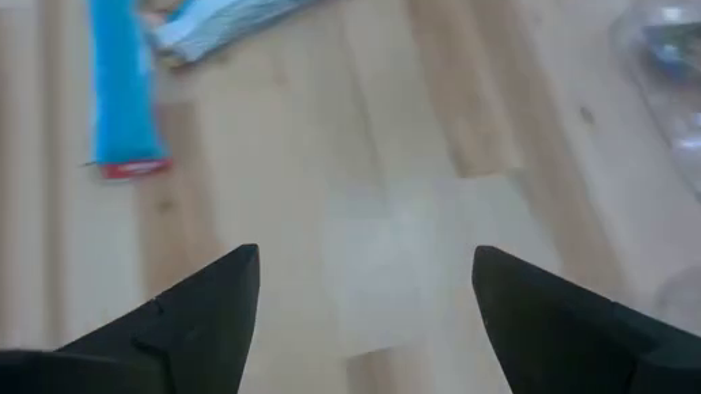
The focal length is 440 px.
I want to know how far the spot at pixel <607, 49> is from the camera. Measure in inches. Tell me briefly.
Maybe 12.4 inches.
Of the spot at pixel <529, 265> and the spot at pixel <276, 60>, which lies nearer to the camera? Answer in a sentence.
The spot at pixel <529, 265> is the nearer one.
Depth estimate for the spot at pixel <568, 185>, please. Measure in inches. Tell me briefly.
10.9 inches, roughly.
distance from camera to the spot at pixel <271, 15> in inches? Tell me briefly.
Close to 10.2 inches.
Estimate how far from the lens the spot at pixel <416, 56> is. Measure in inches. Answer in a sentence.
It's about 11.2 inches away.
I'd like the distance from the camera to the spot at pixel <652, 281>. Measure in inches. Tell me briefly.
10.5 inches.
